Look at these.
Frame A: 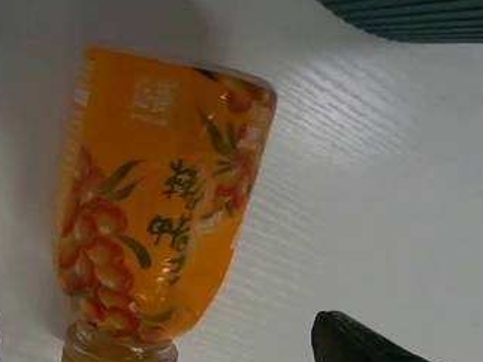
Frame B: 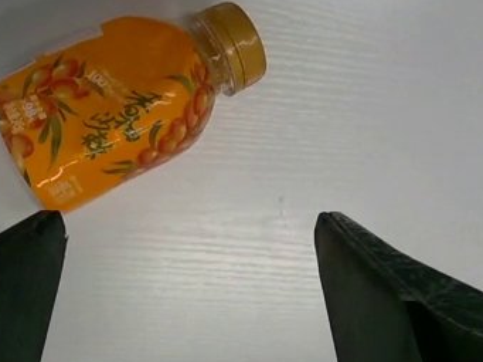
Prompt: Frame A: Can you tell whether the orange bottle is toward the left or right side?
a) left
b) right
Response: a

